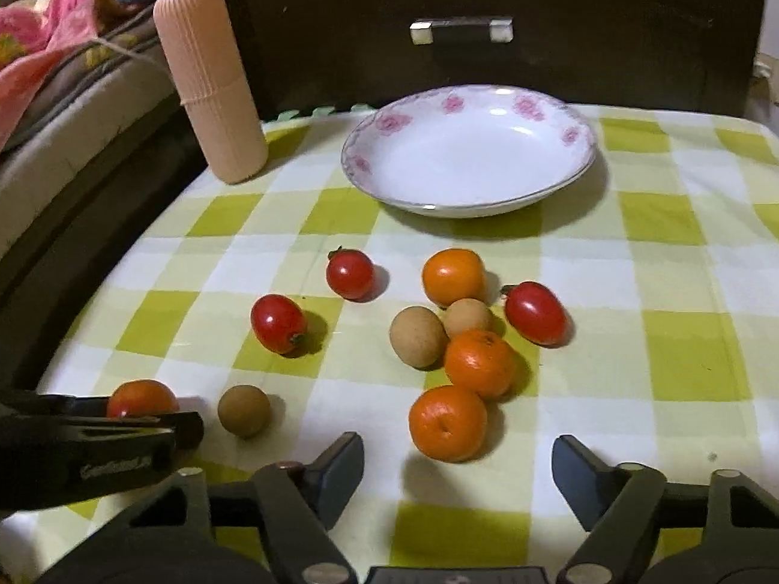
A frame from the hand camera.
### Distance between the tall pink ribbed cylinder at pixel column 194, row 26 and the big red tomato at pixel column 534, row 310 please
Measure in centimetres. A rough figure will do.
32 centimetres

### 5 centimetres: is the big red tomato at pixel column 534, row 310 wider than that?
nope

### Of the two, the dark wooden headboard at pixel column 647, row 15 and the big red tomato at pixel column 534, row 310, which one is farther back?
the dark wooden headboard

